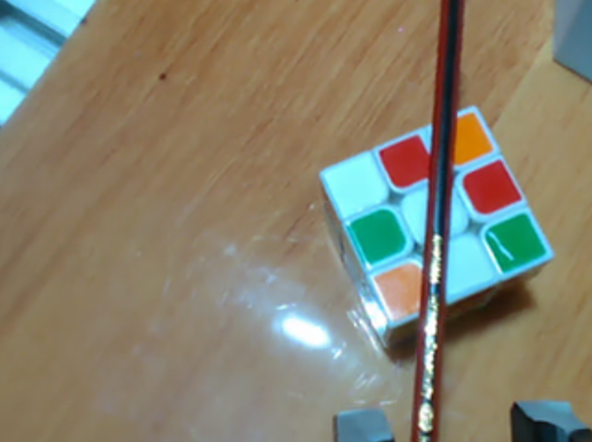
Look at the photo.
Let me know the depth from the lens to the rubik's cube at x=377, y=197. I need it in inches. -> 10.1
